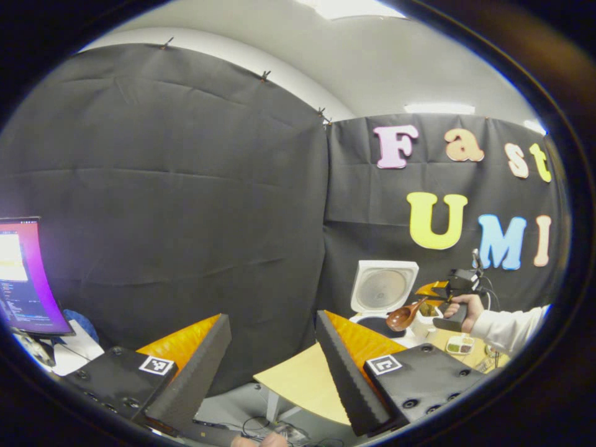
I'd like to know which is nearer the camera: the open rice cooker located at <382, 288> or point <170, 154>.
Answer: That's point <170, 154>.
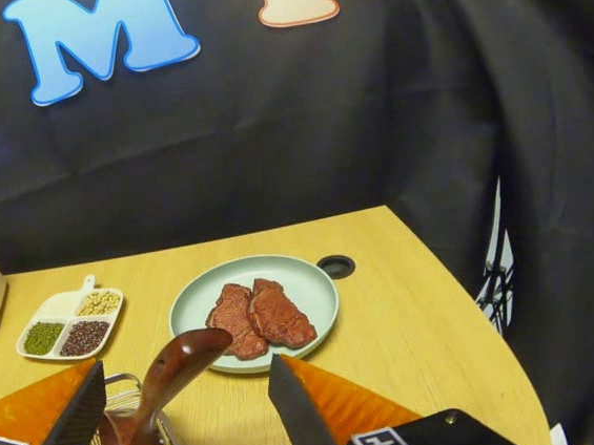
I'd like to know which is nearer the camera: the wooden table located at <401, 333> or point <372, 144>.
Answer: That's the wooden table located at <401, 333>.
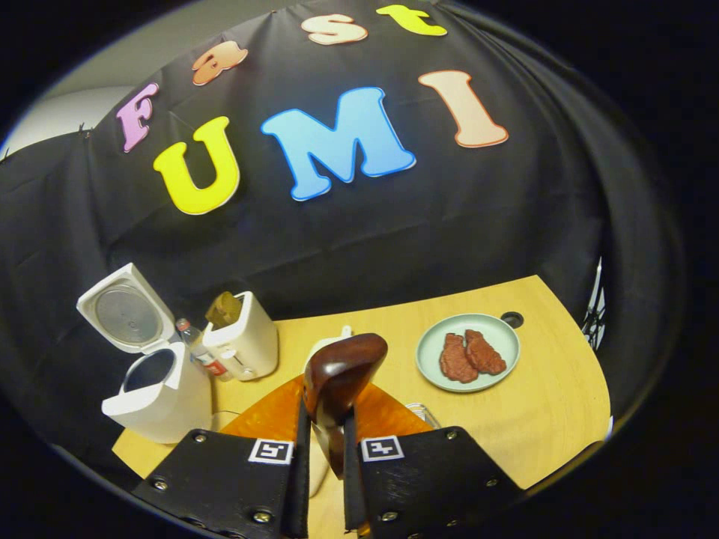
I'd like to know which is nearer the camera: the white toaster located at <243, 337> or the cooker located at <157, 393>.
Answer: That's the cooker.
